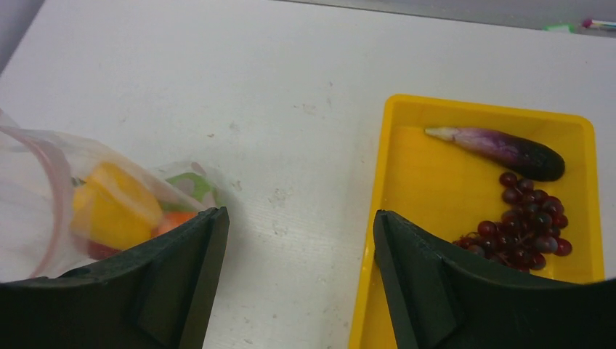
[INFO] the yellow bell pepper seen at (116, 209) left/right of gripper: left
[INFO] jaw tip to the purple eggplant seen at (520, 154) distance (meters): 0.37
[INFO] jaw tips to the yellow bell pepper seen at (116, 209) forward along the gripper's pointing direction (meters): 0.07
